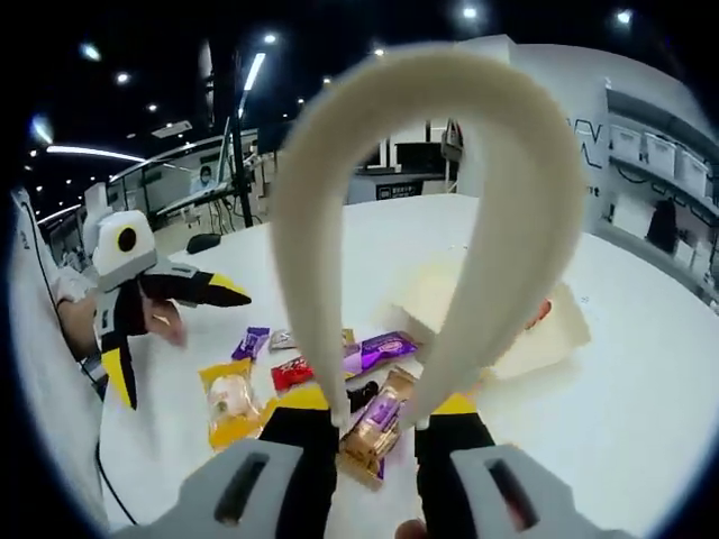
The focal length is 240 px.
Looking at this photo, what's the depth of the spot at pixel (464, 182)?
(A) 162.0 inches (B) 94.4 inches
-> B
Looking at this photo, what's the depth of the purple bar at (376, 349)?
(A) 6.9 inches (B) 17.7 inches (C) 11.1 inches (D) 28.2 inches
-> A
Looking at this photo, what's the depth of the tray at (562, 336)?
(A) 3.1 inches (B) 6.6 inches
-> B
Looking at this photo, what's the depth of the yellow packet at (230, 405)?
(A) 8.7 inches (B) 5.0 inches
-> B
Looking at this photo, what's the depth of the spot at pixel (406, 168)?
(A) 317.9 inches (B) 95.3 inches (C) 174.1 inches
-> B
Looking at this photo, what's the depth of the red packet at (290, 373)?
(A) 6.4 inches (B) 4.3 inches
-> A
